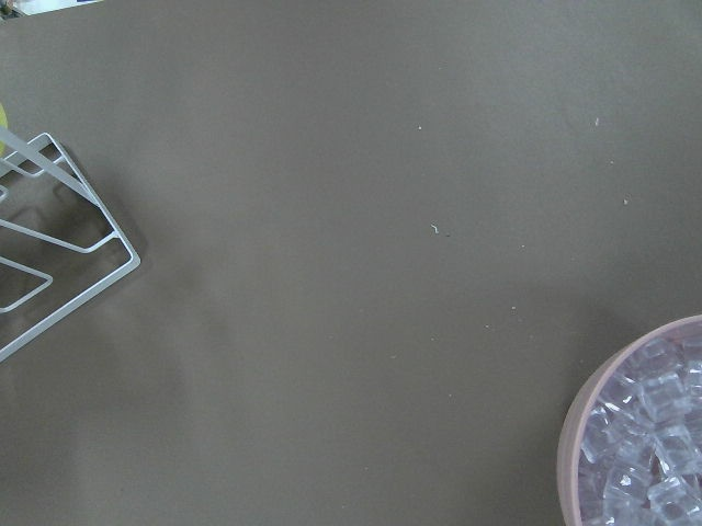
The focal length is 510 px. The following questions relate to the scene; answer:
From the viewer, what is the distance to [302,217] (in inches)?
15.83

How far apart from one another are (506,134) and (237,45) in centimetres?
23.8

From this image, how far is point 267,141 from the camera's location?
415 millimetres

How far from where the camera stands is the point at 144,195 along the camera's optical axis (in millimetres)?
405

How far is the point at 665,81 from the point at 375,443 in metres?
0.382

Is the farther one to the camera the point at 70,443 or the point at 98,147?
the point at 98,147

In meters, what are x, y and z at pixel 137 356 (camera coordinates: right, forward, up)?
(-0.159, 0.378, -0.067)

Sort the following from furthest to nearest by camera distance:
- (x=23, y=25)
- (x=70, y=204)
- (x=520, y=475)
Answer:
(x=23, y=25) > (x=70, y=204) > (x=520, y=475)

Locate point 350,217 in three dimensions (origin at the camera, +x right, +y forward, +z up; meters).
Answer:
(-0.001, 0.402, 0.038)

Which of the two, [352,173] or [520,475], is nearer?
[520,475]

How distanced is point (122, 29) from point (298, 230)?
0.779 ft

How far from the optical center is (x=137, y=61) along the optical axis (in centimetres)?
43.0

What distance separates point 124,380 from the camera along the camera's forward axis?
14.73 inches

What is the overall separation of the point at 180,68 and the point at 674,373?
43.1 centimetres

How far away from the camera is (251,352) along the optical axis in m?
0.379

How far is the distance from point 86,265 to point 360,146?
0.764ft

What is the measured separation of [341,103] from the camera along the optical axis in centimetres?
42.3

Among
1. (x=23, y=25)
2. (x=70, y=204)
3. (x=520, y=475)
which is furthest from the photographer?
(x=23, y=25)

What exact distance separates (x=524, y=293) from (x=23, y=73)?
449 millimetres

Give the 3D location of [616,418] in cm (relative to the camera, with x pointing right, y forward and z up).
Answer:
(16.1, 30.9, -9.2)

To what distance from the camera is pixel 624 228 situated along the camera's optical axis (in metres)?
0.402

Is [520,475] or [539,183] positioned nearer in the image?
[520,475]

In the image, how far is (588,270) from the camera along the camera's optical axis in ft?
1.296
